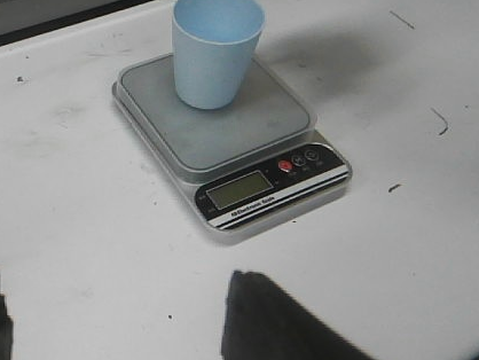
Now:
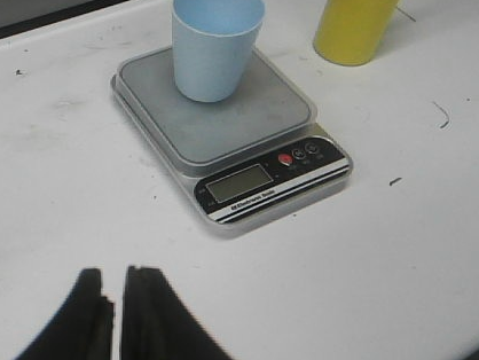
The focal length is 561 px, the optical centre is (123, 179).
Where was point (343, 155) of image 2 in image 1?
[342, 162]
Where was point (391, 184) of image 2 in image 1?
[390, 190]
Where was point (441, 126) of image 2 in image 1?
[440, 133]
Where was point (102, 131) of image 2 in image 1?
[103, 137]
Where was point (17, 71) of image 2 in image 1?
[19, 78]
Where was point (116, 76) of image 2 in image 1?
[116, 83]
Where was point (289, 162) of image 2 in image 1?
[289, 168]
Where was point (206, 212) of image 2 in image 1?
[207, 219]
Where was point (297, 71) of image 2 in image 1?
[296, 78]
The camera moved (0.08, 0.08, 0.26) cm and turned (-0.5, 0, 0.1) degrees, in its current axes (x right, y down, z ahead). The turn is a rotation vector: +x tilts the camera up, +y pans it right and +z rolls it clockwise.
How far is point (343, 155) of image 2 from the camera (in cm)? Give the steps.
In image 1: (342, 162)
Lens distortion: small
Corrected for the turn = (342, 162) rotated by (0.5, 0, -0.1) degrees = (342, 157)
Parallax in y = 157 - 155 = 2 px, too small to triangulate
Depth ≈ 48.4 cm
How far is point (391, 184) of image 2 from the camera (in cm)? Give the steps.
In image 1: (390, 190)
Lens distortion: small
Corrected for the turn = (390, 190) rotated by (0.5, 0, -0.1) degrees = (390, 185)
Parallax in x = 390 - 391 = -1 px, too small to triangulate
Depth ≈ 49.2 cm
